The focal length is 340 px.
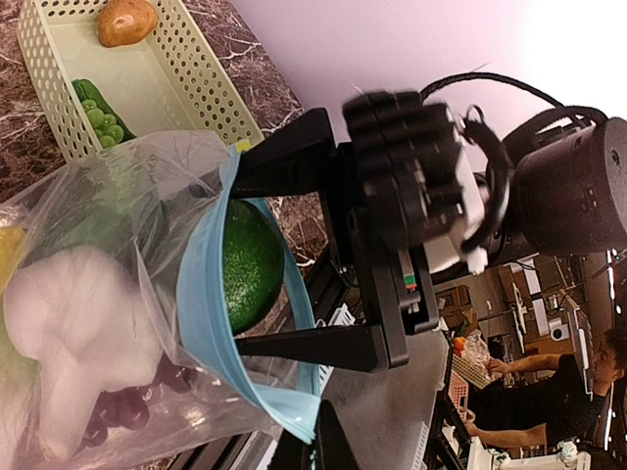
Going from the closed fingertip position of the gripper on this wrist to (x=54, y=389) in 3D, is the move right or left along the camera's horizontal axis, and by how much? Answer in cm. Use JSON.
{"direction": "left", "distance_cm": 10.7}

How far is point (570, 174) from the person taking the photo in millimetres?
106

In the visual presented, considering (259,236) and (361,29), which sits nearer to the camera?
(259,236)

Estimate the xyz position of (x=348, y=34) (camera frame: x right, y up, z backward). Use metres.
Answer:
(0.094, 0.438, -0.637)

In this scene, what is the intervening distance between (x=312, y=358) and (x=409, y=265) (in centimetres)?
5.8

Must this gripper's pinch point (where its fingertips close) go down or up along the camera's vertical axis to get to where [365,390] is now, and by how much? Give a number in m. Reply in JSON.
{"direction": "down", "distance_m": 0.203}

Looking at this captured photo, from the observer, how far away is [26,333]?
0.346 ft

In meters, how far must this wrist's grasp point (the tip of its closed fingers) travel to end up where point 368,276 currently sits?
0.064

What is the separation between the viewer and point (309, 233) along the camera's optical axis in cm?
54.3

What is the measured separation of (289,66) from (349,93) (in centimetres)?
15.8

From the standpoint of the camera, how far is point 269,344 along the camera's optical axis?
138mm

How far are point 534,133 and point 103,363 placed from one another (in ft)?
0.907

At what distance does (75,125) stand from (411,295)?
0.921 feet

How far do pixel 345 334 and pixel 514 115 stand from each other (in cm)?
68.6

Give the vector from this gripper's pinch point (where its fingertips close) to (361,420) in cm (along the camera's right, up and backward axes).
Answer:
(8.7, -24.0, -38.5)

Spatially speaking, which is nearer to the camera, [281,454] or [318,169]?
[281,454]

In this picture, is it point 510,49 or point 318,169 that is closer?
point 318,169

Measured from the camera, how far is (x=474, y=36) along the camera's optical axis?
0.537 m

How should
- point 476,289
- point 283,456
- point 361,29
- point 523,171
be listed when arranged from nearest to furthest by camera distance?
point 283,456 → point 523,171 → point 361,29 → point 476,289

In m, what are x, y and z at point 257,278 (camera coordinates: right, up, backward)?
(-0.022, -0.019, -0.149)

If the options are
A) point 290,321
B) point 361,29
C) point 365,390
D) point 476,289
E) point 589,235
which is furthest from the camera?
point 476,289

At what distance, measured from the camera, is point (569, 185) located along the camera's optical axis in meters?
0.107

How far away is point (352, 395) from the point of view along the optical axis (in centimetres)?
48.3

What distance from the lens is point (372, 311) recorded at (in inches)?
5.52

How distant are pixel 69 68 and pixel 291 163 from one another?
32.9 centimetres

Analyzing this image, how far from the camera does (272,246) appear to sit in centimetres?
16.0

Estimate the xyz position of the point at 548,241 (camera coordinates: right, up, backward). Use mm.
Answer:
(114, -2, -129)
